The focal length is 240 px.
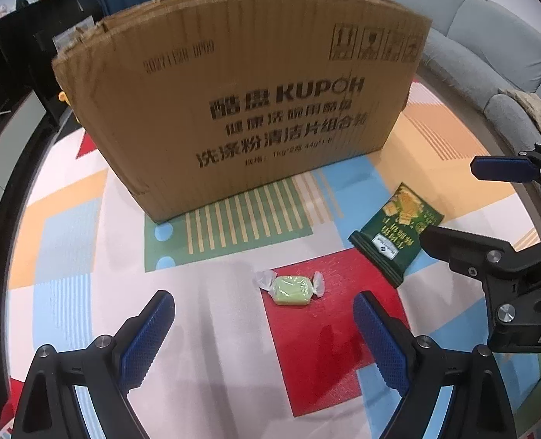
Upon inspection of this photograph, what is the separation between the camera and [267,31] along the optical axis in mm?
86

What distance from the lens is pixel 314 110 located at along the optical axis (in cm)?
14.3

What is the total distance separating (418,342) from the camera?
66 millimetres

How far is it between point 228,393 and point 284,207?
145 mm

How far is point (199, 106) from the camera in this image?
0.110m

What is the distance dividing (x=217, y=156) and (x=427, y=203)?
184mm

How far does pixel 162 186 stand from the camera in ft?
0.486

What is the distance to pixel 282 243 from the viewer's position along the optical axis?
174mm

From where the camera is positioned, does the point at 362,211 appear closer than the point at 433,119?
Yes

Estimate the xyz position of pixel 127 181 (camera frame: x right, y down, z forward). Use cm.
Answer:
(-9.0, -2.5, 13.0)

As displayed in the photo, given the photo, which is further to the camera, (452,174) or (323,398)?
(452,174)

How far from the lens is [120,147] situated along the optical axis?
107mm

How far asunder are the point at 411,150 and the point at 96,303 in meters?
0.346

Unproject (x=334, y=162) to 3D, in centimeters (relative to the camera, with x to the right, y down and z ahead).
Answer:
(6.0, -5.4, 21.2)

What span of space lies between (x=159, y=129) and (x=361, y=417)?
216 millimetres

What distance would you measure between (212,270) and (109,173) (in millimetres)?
175

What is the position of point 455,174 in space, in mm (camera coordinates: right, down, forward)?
(216, -54, 211)

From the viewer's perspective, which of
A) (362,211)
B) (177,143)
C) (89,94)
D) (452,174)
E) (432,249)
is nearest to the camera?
(89,94)

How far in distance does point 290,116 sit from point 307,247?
0.093 m

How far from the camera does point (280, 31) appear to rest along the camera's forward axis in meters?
0.088

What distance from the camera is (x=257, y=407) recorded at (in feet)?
0.382

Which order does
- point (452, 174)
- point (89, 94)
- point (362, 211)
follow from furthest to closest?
point (452, 174) > point (362, 211) > point (89, 94)

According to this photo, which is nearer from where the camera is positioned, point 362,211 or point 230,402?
point 230,402
